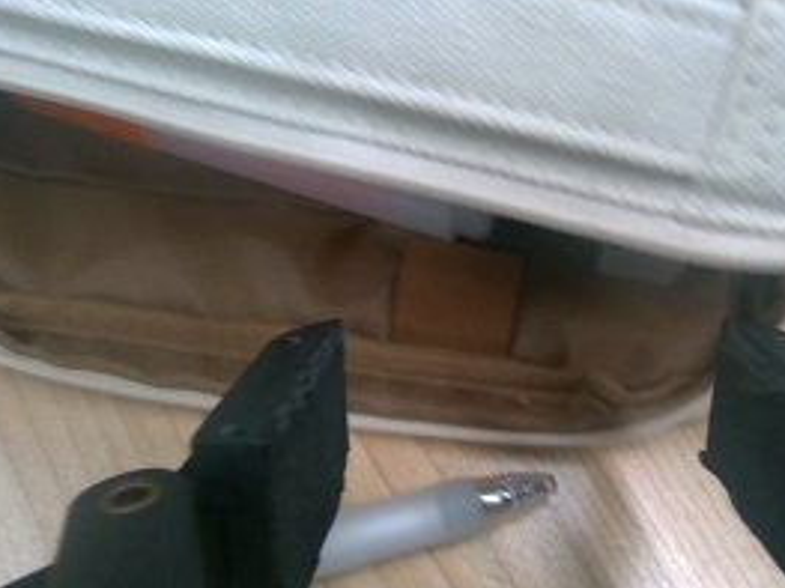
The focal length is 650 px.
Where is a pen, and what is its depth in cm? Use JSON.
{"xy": [440, 514], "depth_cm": 12.4}
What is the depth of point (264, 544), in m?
0.07
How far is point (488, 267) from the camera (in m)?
0.14
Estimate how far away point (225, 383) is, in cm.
13.8
